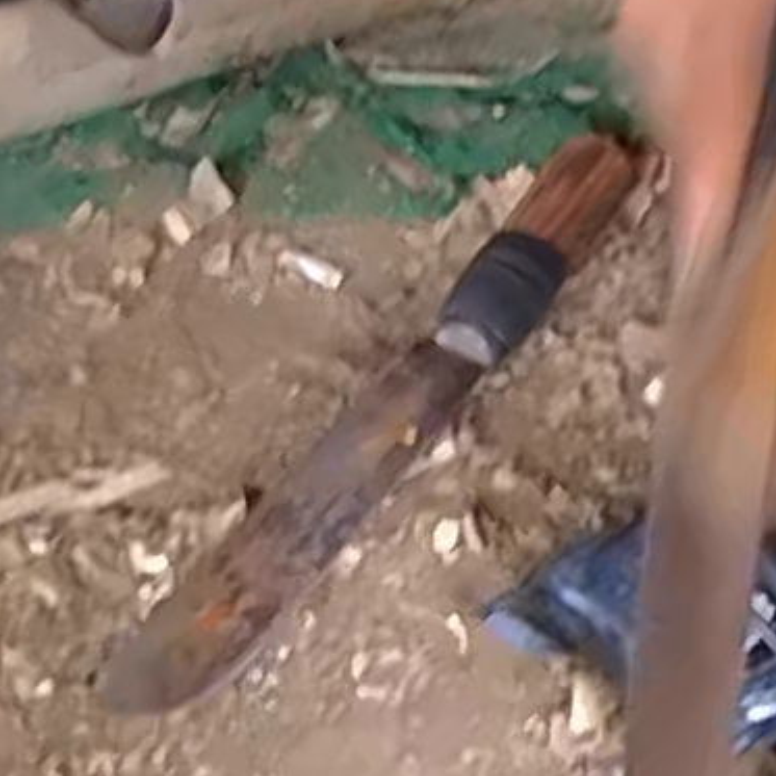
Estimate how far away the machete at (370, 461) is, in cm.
56.8
